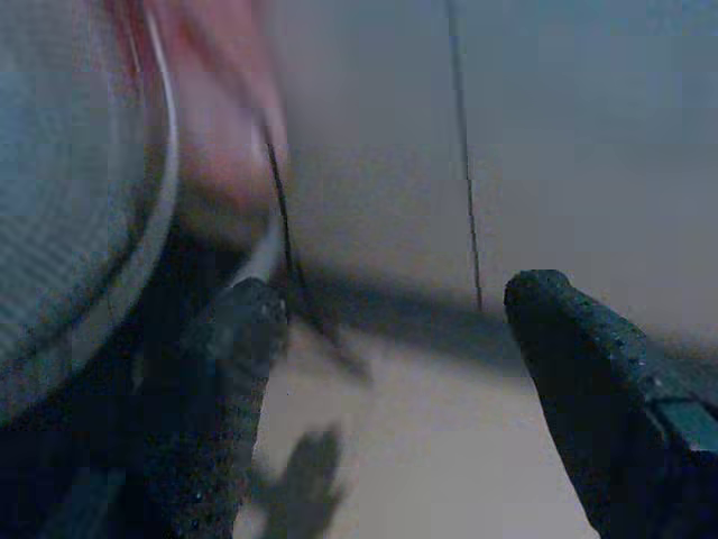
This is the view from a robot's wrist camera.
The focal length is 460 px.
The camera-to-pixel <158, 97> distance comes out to 15.7 in.
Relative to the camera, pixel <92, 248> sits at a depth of 14.8 in.
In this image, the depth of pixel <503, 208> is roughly 22.3 in.
